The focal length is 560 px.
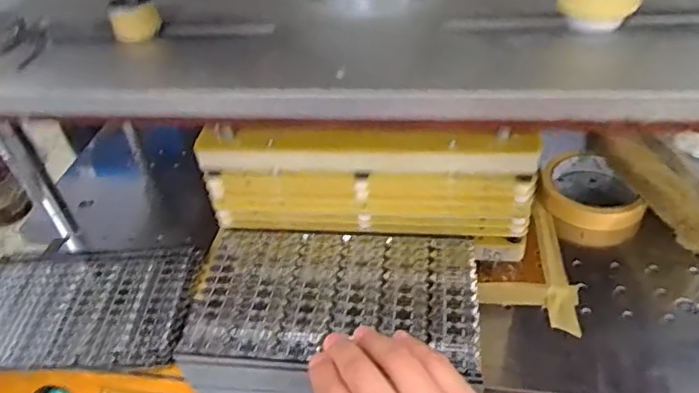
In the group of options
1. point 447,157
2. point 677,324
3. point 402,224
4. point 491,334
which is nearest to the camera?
point 447,157

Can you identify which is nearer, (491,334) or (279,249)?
(279,249)

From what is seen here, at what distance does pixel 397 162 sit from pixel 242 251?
136 mm

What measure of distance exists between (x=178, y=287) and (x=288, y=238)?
119 mm

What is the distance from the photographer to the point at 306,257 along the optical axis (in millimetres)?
416

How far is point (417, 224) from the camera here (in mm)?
437

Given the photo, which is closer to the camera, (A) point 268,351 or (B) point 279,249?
(A) point 268,351

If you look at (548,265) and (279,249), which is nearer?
(279,249)

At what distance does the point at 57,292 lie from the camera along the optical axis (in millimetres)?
488

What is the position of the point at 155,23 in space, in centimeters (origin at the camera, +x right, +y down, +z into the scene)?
(-14.7, -13.2, 42.2)

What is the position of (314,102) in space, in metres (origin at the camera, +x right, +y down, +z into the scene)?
(-0.022, -0.057, 0.339)

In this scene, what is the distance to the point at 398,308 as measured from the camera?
0.372 m

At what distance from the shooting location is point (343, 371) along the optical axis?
0.310 m

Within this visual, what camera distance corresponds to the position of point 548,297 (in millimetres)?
455

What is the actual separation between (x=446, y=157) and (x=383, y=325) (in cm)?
12.4

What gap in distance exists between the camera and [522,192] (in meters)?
0.398

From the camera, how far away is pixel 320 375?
0.320m

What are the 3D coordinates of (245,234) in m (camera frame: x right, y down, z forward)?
(-0.083, 0.030, 0.439)

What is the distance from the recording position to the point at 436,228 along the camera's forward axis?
43.7 centimetres

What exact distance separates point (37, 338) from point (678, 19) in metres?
0.526

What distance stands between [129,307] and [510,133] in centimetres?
33.6

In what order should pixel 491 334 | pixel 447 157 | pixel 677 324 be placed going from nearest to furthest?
1. pixel 447 157
2. pixel 491 334
3. pixel 677 324

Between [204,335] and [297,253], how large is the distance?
0.091m
